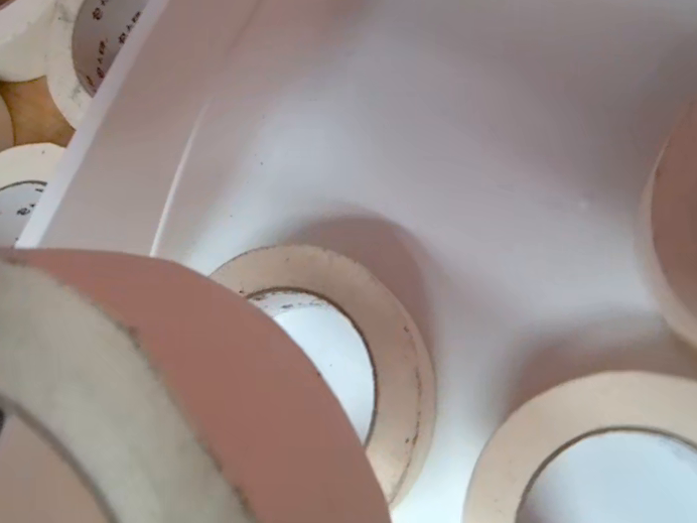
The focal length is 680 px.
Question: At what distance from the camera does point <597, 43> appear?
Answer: That's 30.1 centimeters.

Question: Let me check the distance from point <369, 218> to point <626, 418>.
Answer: That's roughly 13.4 centimeters.

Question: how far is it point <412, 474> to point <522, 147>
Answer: Looks like 13.9 centimeters.

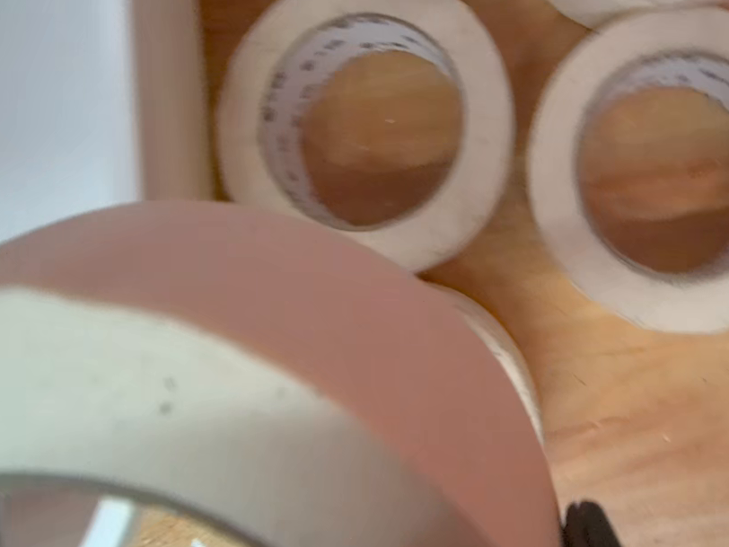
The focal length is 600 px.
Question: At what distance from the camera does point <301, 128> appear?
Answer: That's 28.1 centimeters.

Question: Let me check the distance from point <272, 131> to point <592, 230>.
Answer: That's roughly 13.4 centimeters.

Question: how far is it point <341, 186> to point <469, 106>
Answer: Looks like 7.4 centimeters.

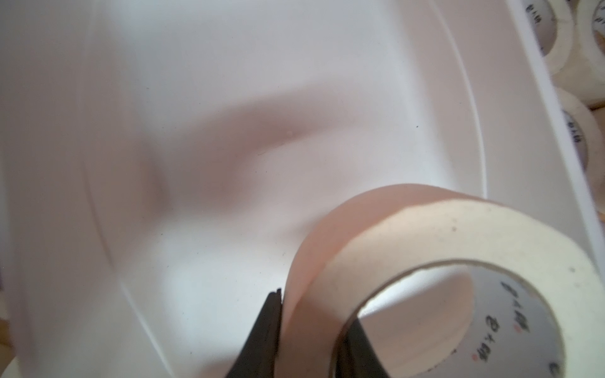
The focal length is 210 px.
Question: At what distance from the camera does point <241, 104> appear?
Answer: That's 21.3 centimeters.

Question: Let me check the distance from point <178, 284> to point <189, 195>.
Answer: That's roughly 7.6 centimeters.

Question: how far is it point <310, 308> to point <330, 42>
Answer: Looks like 23.5 centimeters.

